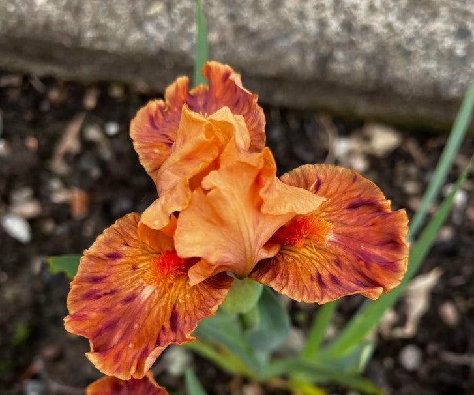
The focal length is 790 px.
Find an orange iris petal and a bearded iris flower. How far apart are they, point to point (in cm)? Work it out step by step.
Orange iris petal: at (136, 298), depth ≈ 20.2 cm
Bearded iris flower: at (224, 229), depth ≈ 19.2 cm
Offset across the image ≈ 2.9 cm
Depth offset = 20.2 − 19.2 = 1.0 cm
Total distance = √(offset across the image² + depth offset²) = √(2.9² + 1.0²) = 3.1 cm
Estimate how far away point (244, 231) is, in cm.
19.3
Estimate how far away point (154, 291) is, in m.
0.203
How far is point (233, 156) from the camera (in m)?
0.188
